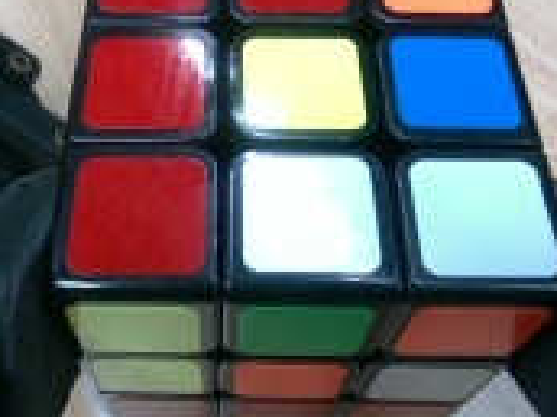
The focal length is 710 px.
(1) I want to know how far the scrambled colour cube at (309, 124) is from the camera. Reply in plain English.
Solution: Relative to the camera, the scrambled colour cube at (309, 124) sits at a depth of 79 mm.
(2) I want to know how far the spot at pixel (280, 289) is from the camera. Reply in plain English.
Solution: Relative to the camera, the spot at pixel (280, 289) sits at a depth of 70 mm.
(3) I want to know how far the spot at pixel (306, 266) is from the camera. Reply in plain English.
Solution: Relative to the camera, the spot at pixel (306, 266) sits at a depth of 71 mm.
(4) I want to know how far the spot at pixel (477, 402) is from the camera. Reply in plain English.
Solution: Relative to the camera, the spot at pixel (477, 402) sits at a depth of 170 mm.
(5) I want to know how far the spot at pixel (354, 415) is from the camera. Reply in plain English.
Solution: Relative to the camera, the spot at pixel (354, 415) sits at a depth of 106 mm.
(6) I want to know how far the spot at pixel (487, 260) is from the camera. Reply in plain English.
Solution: Relative to the camera, the spot at pixel (487, 260) sits at a depth of 73 mm.
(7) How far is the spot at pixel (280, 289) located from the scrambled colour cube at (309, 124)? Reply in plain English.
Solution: Straight-line distance, the spot at pixel (280, 289) to the scrambled colour cube at (309, 124): 20 mm.
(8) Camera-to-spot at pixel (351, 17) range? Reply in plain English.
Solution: From the lens, the spot at pixel (351, 17) is about 85 mm away.
